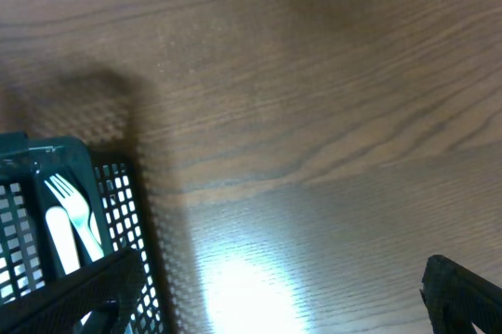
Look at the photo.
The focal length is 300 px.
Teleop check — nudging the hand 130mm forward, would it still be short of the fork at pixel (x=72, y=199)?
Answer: Yes.
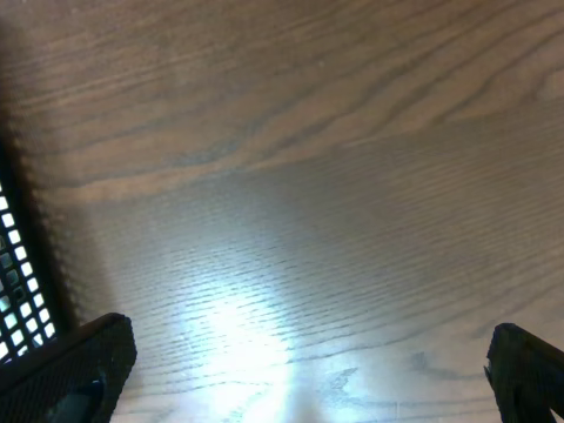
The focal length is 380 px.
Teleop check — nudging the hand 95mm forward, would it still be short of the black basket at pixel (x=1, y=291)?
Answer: Yes.
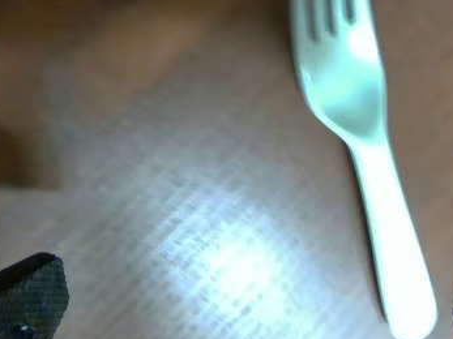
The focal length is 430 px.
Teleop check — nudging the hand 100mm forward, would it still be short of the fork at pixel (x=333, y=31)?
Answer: No.
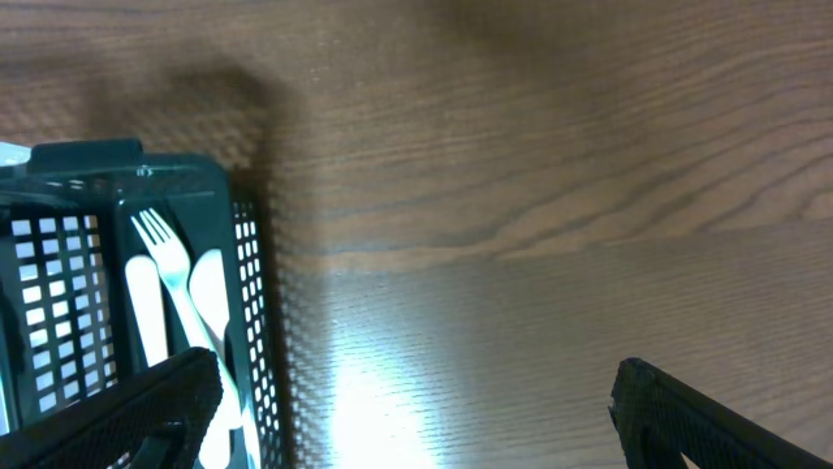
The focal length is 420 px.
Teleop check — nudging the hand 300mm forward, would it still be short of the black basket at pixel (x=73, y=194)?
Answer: No.
